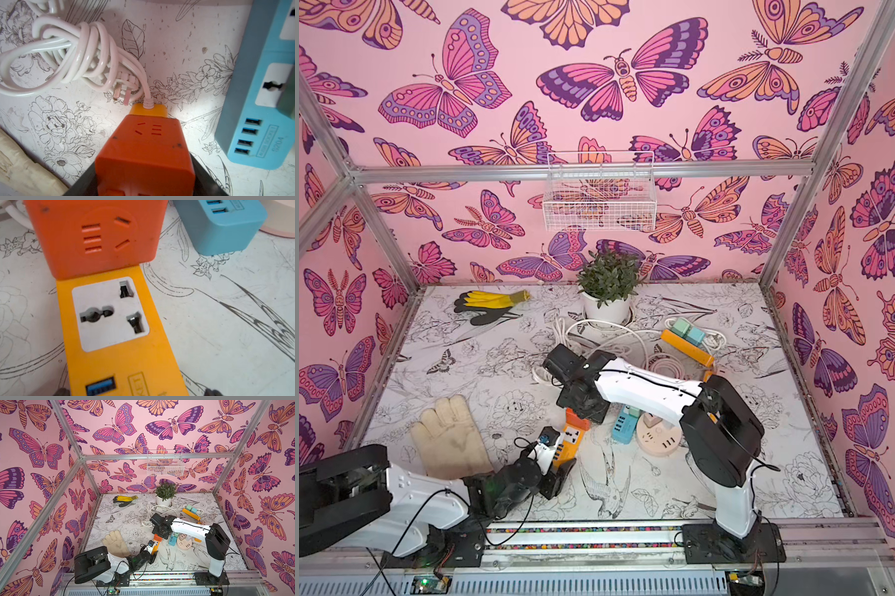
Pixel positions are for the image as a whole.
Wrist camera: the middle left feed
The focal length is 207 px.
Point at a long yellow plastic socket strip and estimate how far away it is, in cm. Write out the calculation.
Location: (128, 364)
Edges: (70, 385), (178, 367)
Apparent size = sqrt((178 - 70)^2 + (385 - 367)^2) = 109 px
Actual size: about 4.6 cm
Distance from the camera = focal length * actual size / apparent size = 207 * 4.6 / 109 = 8.7 cm
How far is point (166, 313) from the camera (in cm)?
14.0
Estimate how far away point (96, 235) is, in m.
0.09
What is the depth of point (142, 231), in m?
0.09
